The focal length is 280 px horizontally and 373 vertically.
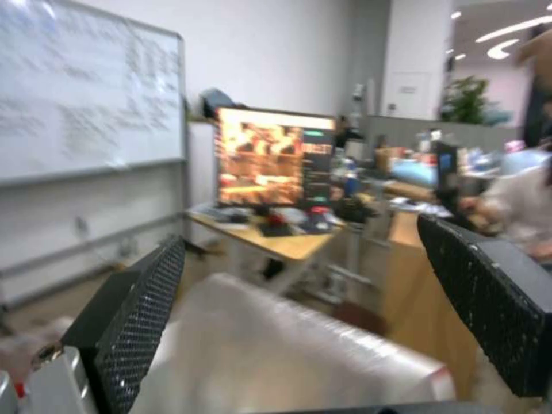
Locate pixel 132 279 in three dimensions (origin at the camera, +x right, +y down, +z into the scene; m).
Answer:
(-0.045, 0.016, 0.087)

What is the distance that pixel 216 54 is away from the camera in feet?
8.623

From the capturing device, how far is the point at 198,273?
2.025m

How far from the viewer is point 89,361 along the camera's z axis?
0.217ft

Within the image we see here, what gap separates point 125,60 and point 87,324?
7.621 feet

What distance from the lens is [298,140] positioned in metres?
1.305

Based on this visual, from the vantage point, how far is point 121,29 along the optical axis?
193.8 cm

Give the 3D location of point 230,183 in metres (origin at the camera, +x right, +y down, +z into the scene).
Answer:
(-0.206, -0.093, 1.292)

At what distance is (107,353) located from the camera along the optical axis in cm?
7.0

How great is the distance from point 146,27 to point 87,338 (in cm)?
240.6

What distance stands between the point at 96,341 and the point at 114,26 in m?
2.337

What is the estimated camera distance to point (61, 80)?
1739 millimetres

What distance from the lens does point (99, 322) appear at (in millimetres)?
73

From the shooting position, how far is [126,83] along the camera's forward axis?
79.64 inches

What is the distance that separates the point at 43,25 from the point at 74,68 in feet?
0.691

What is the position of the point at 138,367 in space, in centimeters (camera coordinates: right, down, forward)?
(-4.1, 3.5, 8.2)
